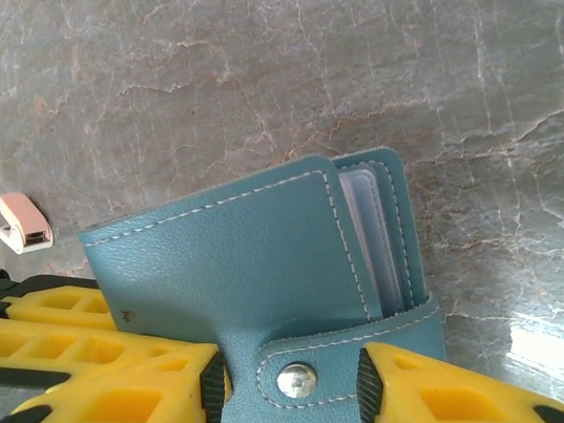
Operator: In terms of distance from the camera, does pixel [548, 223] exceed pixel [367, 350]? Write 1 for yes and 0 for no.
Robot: 1
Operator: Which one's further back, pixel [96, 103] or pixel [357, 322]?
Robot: pixel [96, 103]
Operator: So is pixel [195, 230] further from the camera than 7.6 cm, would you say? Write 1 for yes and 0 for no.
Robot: 1
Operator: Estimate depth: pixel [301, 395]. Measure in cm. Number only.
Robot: 10.1
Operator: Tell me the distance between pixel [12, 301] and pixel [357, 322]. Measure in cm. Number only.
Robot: 10.0
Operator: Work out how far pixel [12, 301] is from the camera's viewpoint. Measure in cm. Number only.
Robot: 12.1
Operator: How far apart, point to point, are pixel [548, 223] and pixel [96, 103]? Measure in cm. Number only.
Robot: 27.5
